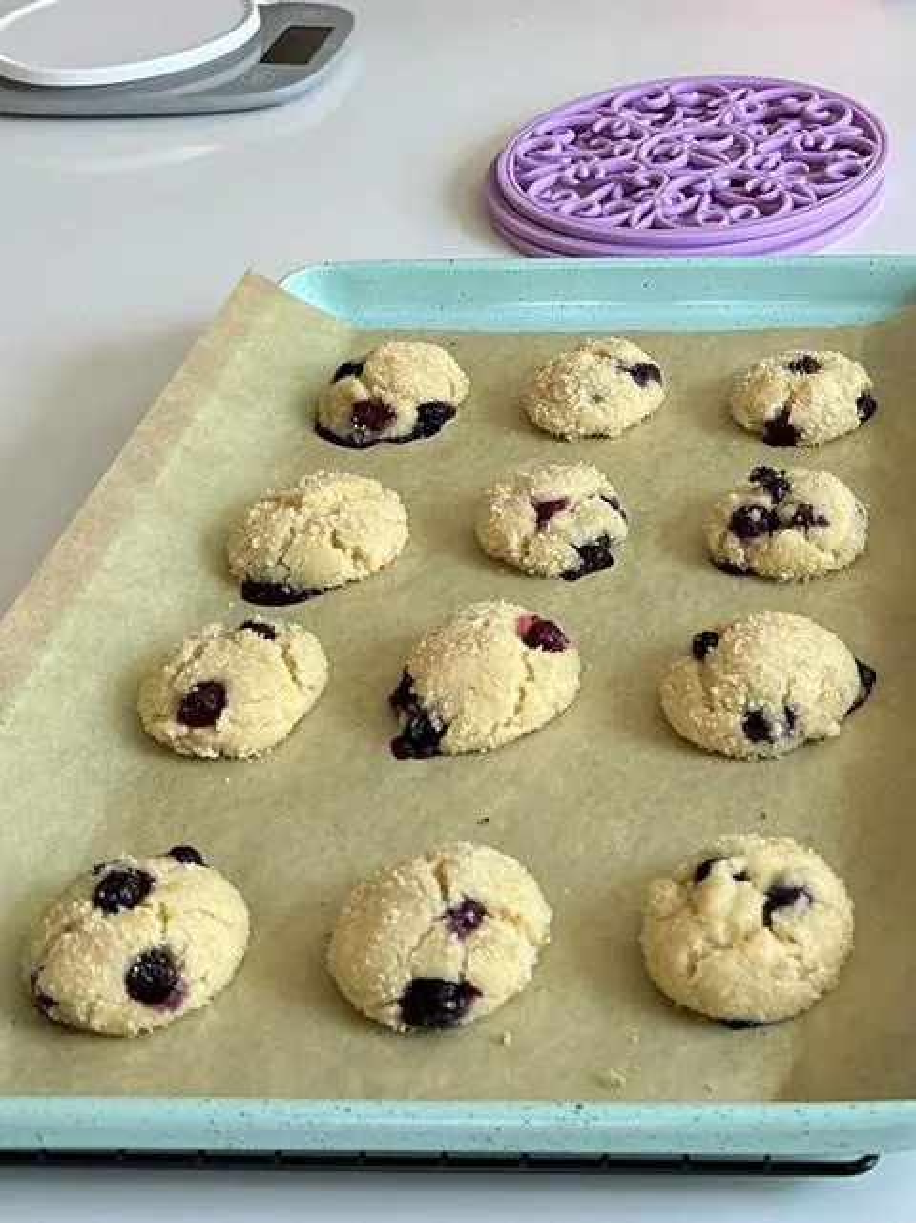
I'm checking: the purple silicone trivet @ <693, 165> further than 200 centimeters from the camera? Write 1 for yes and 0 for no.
0
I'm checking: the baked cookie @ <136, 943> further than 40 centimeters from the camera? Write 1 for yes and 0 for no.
1
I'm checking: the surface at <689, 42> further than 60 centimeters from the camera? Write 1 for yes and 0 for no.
1
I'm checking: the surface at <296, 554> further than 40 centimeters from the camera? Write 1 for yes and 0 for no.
1
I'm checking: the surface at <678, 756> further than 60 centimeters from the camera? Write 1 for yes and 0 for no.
1
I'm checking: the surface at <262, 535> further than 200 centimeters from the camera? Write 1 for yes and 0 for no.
0
